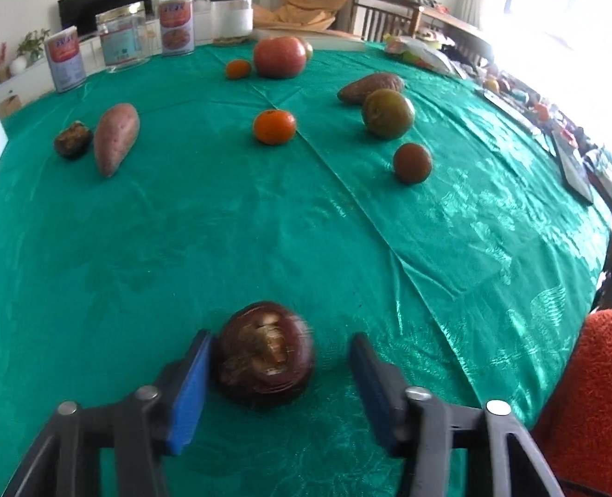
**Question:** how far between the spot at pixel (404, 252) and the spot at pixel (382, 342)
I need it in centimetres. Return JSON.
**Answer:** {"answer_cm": 6.1}

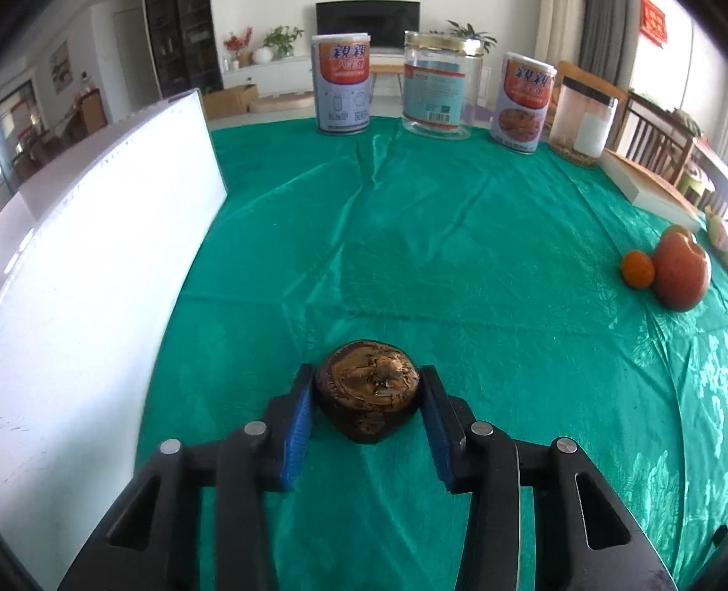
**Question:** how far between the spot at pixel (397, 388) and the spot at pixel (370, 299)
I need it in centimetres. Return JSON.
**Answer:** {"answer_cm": 6.3}

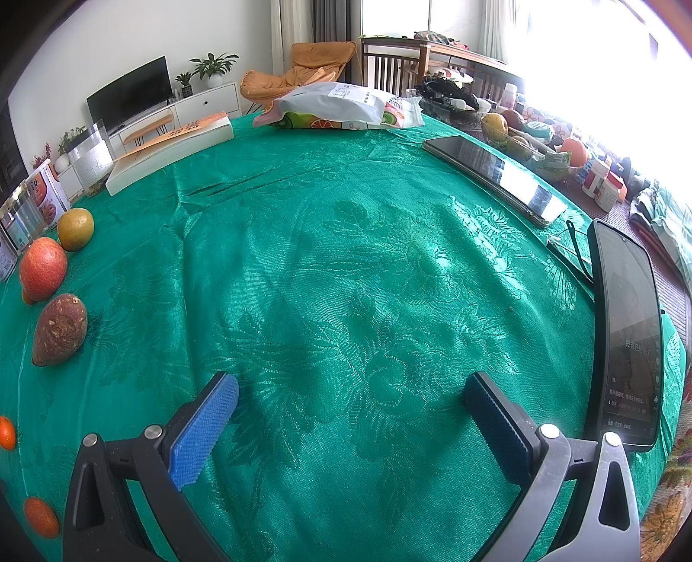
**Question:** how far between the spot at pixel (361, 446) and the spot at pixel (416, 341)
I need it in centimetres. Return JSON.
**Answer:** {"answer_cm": 5.5}

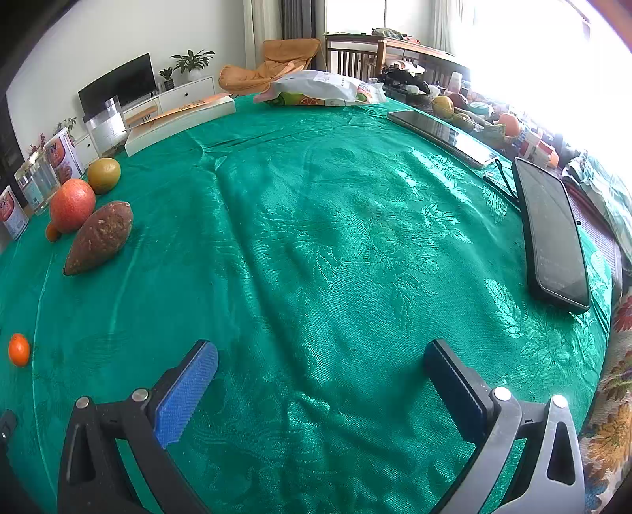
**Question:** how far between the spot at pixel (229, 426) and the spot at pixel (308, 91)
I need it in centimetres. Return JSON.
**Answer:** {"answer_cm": 41.1}

